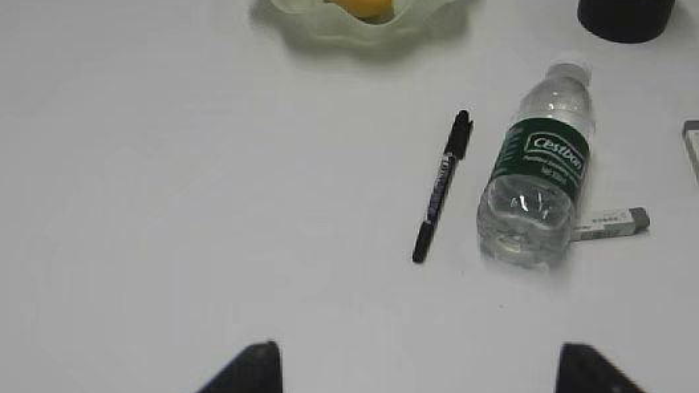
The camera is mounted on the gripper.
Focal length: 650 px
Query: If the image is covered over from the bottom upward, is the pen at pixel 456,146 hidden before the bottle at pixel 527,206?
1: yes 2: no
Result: 2
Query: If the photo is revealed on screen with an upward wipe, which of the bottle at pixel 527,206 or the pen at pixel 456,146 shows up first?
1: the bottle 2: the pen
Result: 1
